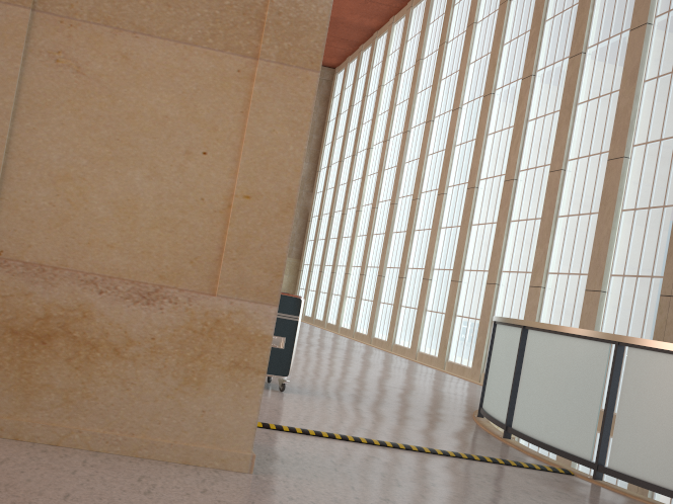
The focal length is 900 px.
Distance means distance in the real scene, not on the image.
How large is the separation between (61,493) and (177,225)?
8.35 ft

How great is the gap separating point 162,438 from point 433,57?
3631 centimetres

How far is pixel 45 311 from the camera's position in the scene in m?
7.26

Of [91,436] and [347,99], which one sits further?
[347,99]

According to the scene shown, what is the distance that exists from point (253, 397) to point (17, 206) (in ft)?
8.36

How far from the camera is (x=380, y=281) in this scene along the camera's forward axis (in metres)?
42.7

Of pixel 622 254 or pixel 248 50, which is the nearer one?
pixel 248 50

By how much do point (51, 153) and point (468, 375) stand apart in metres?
24.9

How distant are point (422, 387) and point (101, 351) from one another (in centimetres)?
1313

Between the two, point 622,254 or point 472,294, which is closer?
point 622,254

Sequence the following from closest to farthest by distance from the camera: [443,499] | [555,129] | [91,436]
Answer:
1. [91,436]
2. [443,499]
3. [555,129]

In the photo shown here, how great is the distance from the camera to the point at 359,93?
55.1 metres

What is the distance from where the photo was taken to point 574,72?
89.4 ft

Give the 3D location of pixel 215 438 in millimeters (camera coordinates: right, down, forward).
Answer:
(-1034, 1598, 7585)

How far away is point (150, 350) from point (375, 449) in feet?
11.9

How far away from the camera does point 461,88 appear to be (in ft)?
120

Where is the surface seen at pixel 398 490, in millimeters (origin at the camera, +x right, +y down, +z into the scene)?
(560, 2158, 8130)

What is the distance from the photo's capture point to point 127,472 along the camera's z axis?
683 cm

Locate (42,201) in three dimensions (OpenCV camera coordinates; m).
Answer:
(-2.44, -0.42, 7.29)

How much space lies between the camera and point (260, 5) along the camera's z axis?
25.4ft

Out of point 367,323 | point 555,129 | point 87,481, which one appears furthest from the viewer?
point 367,323

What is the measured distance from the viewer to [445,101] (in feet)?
127

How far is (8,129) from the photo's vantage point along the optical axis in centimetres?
721
